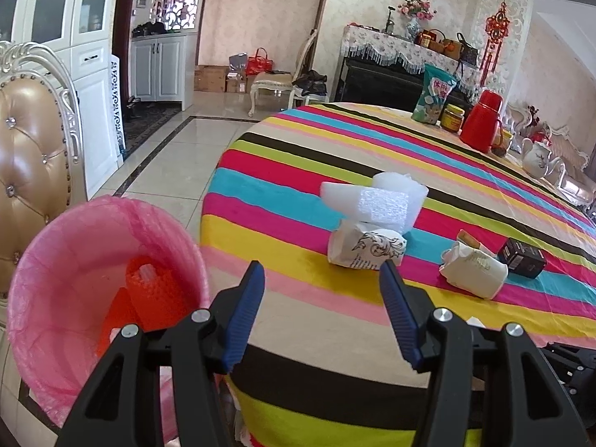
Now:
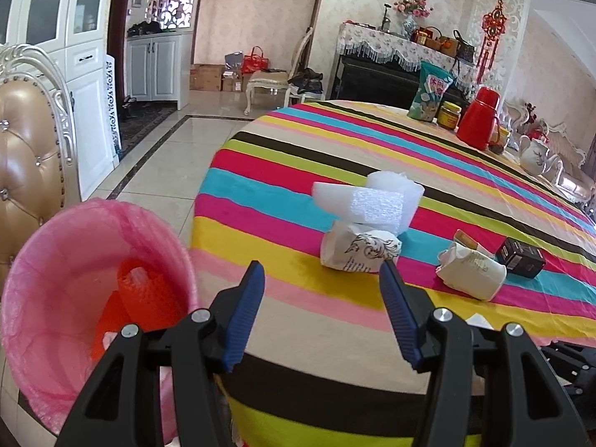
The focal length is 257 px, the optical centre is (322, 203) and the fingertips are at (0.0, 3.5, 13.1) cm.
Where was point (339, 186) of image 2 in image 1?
[346, 186]
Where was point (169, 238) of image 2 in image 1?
[180, 235]
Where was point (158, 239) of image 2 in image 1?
[169, 236]
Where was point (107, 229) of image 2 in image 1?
[117, 226]
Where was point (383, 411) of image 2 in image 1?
[388, 404]
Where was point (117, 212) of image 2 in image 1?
[128, 209]
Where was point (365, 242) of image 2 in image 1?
[371, 240]
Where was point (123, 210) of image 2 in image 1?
[134, 208]
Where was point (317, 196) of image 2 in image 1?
[325, 196]
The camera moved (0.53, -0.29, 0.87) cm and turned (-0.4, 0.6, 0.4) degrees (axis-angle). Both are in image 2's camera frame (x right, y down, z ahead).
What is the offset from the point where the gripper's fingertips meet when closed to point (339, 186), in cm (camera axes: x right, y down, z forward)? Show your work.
In image 1: (346, 186)
Lens distortion: small
Without the rotation = (346, 186) rotated by (0.4, -0.6, -0.4) degrees = (343, 184)
Parallax in x = 343 - 339 = 4 px, too small to triangulate
Depth by eye ≈ 25.5 cm
Right of the camera = (x - centre x) · depth / focal length = (339 - 322) · 25.5 / 257 = 1.7 cm
Down from the camera = (y - centre y) · depth / focal length = (186 - 203) · 25.5 / 257 = -1.7 cm
From the fingertips = (right, down, depth) - fingertips = (1.7, -1.7, 25.5) - (0.0, 3.5, 13.1) = (1.7, -5.2, 12.4) cm
Between the fingers? no
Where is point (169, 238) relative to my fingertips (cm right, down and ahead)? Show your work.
In image 1: (180, 235)
Lens distortion: too large to triangulate
Depth by eye ≈ 21.5 cm
Right of the camera ≈ -14.8 cm
Down from the camera ≈ 3.4 cm
From the fingertips = (right, down, depth) - fingertips = (-14.8, 3.4, 21.5) - (0.0, 3.5, 13.1) = (-14.8, -0.1, 8.4) cm
Between the fingers? no
